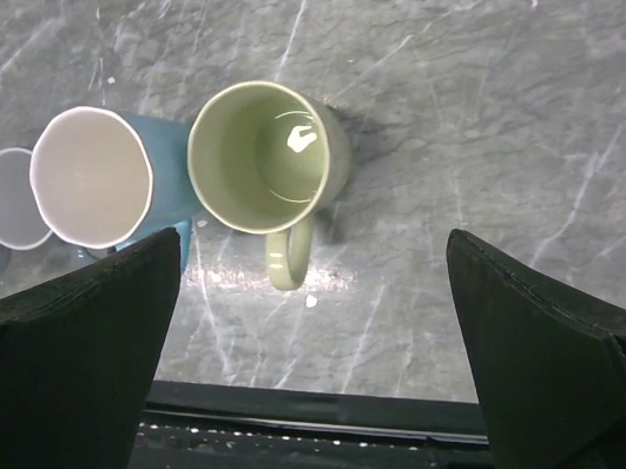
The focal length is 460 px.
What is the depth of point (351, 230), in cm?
34.5
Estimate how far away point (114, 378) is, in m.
0.10
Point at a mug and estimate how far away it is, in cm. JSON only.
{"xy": [110, 183], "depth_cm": 29.8}
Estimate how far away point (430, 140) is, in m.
0.33
